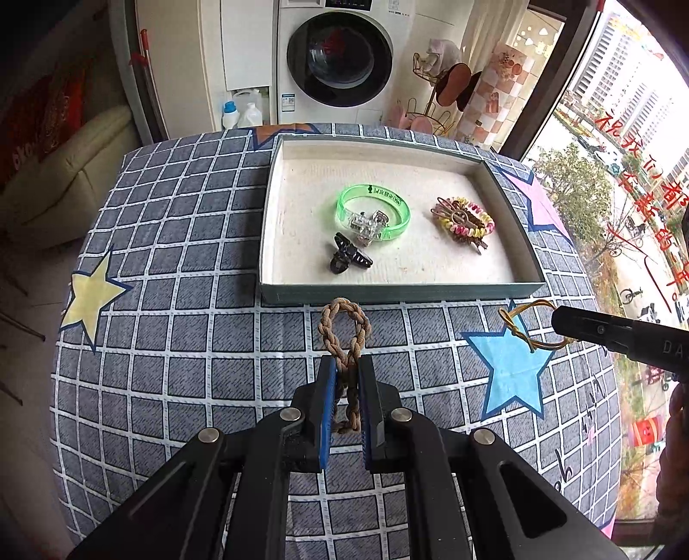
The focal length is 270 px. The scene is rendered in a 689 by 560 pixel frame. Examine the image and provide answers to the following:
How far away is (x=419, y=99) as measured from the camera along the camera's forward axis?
1.102 metres

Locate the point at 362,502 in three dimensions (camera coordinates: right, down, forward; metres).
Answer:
(0.012, 0.161, 0.159)

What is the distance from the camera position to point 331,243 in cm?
25.5

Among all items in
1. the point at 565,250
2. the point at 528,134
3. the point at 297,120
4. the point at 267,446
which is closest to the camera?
the point at 267,446

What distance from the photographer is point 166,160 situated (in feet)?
0.975

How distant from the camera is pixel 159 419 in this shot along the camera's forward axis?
164 mm

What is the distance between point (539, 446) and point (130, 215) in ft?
1.801

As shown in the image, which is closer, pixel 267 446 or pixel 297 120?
pixel 267 446

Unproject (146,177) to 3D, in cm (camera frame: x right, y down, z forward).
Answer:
(-29.5, -17.2, 27.9)

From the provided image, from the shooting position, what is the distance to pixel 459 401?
20.4 centimetres

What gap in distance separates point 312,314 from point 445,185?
0.824 feet

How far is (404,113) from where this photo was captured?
1.050 m

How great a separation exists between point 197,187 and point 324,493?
353 millimetres

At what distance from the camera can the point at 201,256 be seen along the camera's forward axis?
235 mm

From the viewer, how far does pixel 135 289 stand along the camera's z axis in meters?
0.210

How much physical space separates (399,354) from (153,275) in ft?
0.829

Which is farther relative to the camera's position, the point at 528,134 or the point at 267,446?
the point at 528,134
